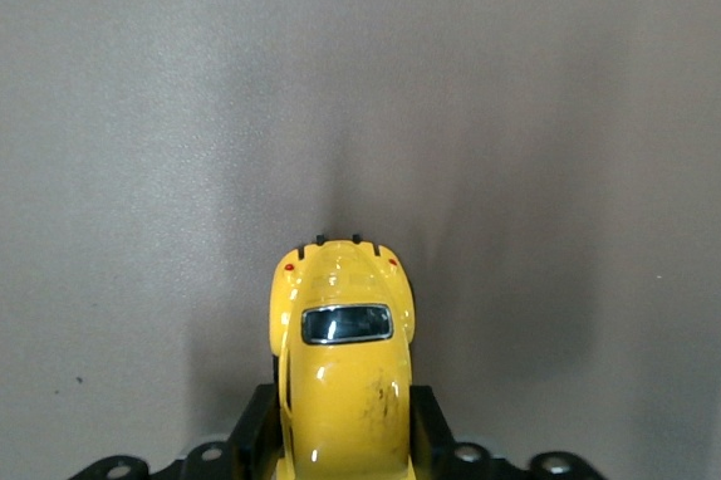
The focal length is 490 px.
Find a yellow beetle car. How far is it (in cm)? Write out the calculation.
Position in the image: (342, 321)
Edges: (277, 380), (410, 379)
Apparent size = √((410 - 277)² + (380 - 379)²) = 133 px
Real size ≈ 3.9 cm
Distance = focal length · real size / apparent size = 490 · 3.9 / 133 = 14.4 cm
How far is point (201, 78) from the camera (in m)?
0.156
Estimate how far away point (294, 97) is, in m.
0.160
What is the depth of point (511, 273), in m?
0.176
